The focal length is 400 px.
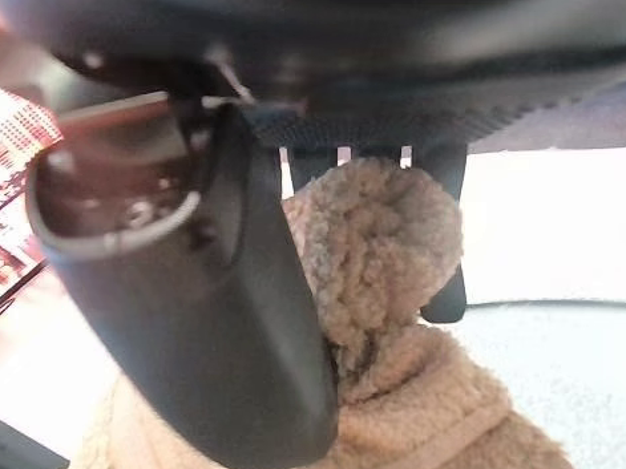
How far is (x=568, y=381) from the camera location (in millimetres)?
426

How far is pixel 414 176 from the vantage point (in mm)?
95

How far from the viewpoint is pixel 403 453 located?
83mm

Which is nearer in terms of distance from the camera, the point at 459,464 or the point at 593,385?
the point at 459,464

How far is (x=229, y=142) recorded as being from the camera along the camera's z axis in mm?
60

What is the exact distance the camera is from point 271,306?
67 mm

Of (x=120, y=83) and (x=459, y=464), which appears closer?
(x=120, y=83)

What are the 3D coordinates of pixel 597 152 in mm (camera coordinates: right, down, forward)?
(490, -142, 667)

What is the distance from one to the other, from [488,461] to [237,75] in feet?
0.300

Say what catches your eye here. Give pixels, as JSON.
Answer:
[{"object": "cloth", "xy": [408, 238]}]

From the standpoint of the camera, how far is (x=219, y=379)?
6.7 centimetres

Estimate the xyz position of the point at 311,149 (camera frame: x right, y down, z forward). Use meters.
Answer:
(0.000, -0.020, 0.097)

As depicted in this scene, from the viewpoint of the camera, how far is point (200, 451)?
0.077 meters

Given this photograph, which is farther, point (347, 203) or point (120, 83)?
point (347, 203)

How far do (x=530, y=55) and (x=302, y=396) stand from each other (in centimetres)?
6.7

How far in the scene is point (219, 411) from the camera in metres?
0.072

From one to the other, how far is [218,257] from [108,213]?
1.6cm
